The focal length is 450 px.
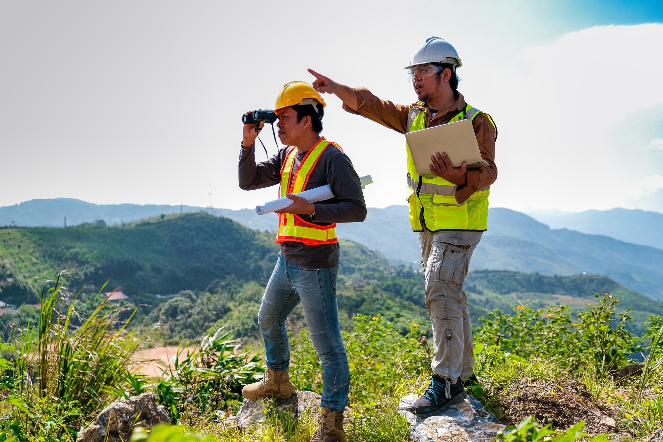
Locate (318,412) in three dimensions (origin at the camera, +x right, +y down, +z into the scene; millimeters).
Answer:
(-89, 1261, 2996)

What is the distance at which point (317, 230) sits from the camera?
8.30ft

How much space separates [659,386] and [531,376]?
822 mm

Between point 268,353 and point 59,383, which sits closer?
point 268,353

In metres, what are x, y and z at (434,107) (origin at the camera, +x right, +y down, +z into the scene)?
(0.63, -0.69, 2.77)

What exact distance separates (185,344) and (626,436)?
12.1ft

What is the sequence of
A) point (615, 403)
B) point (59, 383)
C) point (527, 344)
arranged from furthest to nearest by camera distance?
point (527, 344) → point (59, 383) → point (615, 403)

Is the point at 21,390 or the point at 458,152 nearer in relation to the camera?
the point at 458,152

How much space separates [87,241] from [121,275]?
8.83 meters

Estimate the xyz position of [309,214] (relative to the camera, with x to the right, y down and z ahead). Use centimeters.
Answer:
(-11, -3, 237)

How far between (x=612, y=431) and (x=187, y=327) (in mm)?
52536

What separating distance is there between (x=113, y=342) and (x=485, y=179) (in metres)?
3.50

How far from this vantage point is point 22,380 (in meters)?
3.32

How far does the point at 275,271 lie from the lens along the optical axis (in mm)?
2740

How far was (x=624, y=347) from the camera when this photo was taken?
4.07 m

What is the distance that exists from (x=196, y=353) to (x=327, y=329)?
7.60 ft

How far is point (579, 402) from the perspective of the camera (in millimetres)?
2738

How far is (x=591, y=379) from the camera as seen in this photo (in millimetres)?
3369

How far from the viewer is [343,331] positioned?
4512mm

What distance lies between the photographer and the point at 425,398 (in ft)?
8.80

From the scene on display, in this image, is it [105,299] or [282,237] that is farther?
[105,299]

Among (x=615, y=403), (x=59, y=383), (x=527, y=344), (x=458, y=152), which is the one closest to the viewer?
(x=458, y=152)

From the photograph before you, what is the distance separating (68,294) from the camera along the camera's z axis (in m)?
4.23
